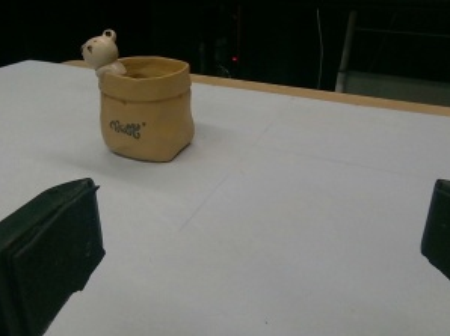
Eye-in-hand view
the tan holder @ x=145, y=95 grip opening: 7 centimetres
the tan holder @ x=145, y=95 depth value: 26 centimetres
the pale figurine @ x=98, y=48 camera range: 26 centimetres
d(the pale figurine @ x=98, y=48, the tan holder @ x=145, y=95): 5 centimetres
